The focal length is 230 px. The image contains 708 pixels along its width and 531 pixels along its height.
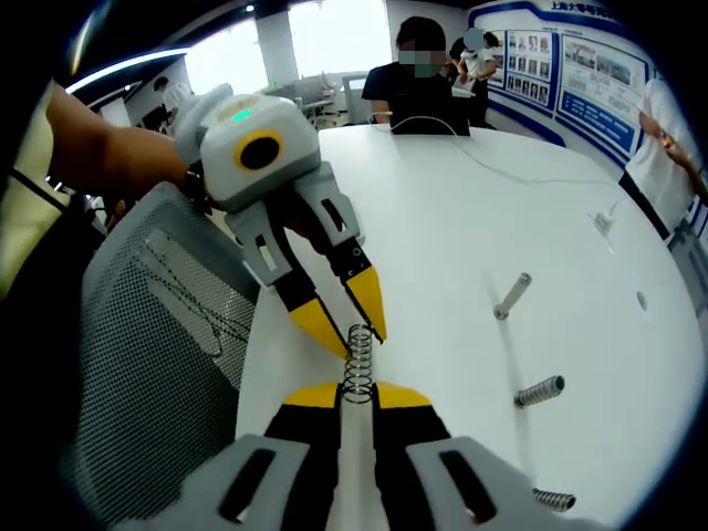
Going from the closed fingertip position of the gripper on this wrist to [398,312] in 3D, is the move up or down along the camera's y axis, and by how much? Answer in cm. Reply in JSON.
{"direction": "up", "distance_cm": 2.5}

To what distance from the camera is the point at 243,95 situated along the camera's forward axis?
0.10 meters

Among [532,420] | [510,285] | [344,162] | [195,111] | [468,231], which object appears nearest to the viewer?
[195,111]

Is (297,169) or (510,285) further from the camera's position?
(510,285)

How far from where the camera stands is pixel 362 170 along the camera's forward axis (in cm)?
40.5

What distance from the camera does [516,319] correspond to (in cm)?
19.5

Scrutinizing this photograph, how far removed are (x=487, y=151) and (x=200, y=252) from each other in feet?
2.03

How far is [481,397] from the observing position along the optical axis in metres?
0.15

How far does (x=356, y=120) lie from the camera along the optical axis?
1.07 m

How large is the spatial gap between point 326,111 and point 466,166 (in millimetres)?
4076

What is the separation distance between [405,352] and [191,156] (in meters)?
0.22

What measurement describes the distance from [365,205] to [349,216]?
190mm

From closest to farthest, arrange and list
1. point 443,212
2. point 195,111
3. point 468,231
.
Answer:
1. point 195,111
2. point 468,231
3. point 443,212

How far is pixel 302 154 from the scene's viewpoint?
0.13 meters

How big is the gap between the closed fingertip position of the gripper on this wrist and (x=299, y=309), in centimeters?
5.8

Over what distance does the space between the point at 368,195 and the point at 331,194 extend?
0.21 meters

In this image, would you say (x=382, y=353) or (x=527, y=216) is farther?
(x=527, y=216)

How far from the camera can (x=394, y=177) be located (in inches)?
14.94

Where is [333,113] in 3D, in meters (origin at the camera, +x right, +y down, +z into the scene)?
(-0.435, -2.842, 3.420)

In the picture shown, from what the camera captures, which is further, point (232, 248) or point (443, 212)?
point (443, 212)

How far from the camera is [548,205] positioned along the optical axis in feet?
1.02

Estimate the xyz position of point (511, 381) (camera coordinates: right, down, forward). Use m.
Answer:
(0.136, 0.096, 0.158)

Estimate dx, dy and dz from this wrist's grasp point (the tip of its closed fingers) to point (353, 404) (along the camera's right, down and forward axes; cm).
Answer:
(-0.8, 4.3, 4.1)

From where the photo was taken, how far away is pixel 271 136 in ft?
0.33

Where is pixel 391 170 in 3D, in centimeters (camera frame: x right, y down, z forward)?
(6.1, -18.9, 39.7)

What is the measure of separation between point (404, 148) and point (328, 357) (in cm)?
46.7

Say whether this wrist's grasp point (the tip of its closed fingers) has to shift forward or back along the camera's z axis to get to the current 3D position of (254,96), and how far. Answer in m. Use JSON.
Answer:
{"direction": "back", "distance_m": 0.030}
